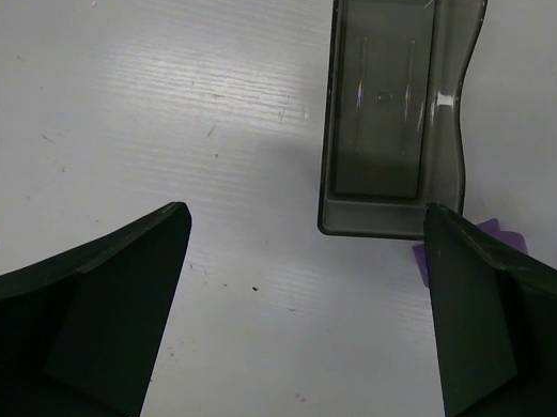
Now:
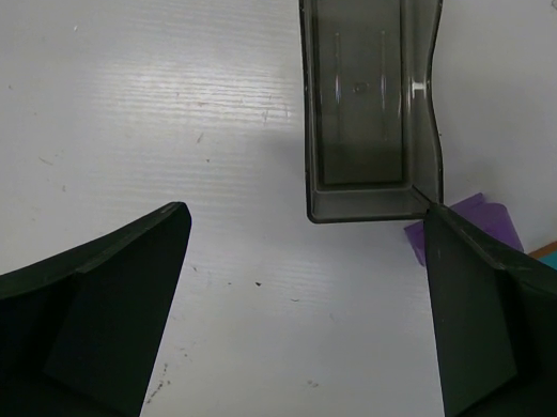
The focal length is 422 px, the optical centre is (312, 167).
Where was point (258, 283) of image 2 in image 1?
[255, 288]
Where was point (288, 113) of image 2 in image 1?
[305, 115]
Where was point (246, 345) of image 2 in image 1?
[235, 351]
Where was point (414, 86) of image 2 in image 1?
[440, 101]
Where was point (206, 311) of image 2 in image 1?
[198, 311]
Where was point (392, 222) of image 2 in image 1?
[402, 241]
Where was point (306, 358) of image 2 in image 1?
[296, 370]
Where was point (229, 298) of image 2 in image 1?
[223, 301]
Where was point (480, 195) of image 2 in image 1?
[495, 221]
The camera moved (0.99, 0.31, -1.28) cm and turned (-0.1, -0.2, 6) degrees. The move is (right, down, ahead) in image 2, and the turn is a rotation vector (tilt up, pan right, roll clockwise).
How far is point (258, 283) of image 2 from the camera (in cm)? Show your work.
Same point in image 1: (255, 288)
Lens distortion: small
With the camera's turn undone = (255, 288) rotated by (0.1, 0.2, -6) degrees = (269, 292)
Parallax in x = 269 - 258 = 11 px
Pixels from centre = 269 - 312 = -43 px
Depth = (focal length * move right - pixels from centre * move ahead) / parallax = (422 * 0.99 - (-43) * (-1.28)) / 11 = (417.78 - 55.04) / 11 = 362.74 / 11 = 33.0 cm
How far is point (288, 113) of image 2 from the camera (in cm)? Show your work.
Same point in image 1: (305, 115)
Lens distortion: small
With the camera's turn undone = (305, 115) rotated by (0.1, 0.2, -6) degrees = (301, 115)
Parallax in x = 301 - 288 = 13 px
Pixels from centre = 301 - 312 = -11 px
Depth = (focal length * move right - pixels from centre * move ahead) / parallax = (422 * 0.99 - (-11) * (-1.28)) / 13 = (417.78 - 14.08) / 13 = 403.7 / 13 = 31.1 cm
